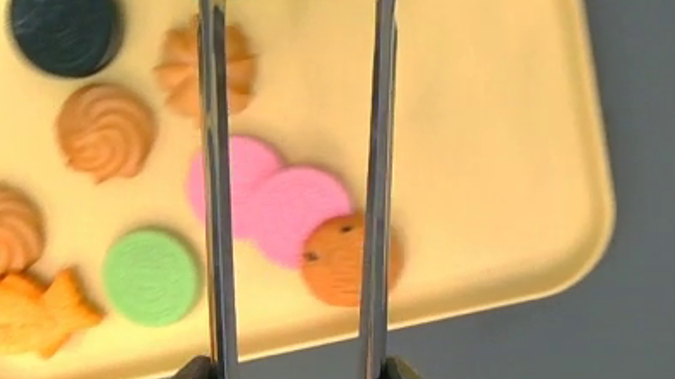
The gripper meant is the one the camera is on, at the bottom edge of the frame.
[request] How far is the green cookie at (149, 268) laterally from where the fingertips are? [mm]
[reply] 68 millimetres to the left.
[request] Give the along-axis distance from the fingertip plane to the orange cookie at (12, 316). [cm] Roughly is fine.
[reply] 10 centimetres.
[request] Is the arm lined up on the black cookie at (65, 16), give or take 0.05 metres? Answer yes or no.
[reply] No.
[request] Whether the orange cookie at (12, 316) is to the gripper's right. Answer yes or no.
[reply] No.
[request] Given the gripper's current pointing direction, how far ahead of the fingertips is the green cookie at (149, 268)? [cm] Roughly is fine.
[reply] 11 centimetres.
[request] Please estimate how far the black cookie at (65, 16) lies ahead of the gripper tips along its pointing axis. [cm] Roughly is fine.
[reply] 17 centimetres.
